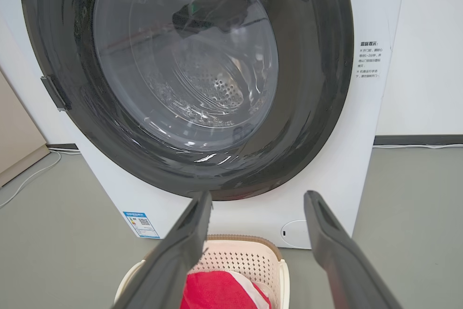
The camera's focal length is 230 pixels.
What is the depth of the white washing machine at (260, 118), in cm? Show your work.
True span ≈ 57.2 cm
Endpoints: (61, 118), (377, 118)
Apparent span = 377 − 61 = 316 px
Distance = focal length × true span ÷ apparent span = 230 × 57.2 ÷ 316 = 41.6 cm
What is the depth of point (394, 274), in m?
0.521
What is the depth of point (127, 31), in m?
0.363
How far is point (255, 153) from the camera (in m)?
0.405
